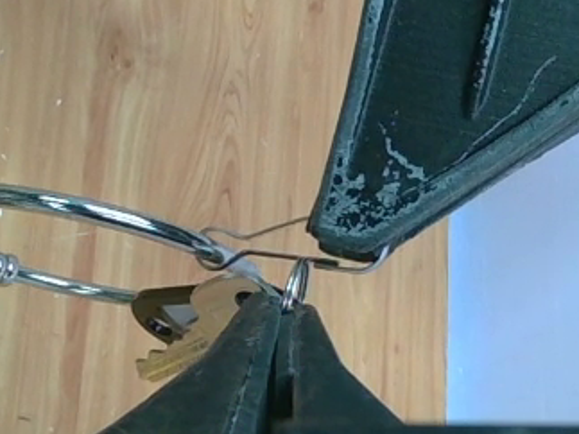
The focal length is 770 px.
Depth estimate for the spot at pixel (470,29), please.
14.3 centimetres

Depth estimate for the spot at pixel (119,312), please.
44.0 centimetres

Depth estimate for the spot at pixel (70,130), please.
42.7 centimetres

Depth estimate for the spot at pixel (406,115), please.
14.4 centimetres

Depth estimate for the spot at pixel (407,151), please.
14.3 centimetres

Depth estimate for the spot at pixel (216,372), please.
10.4 centimetres

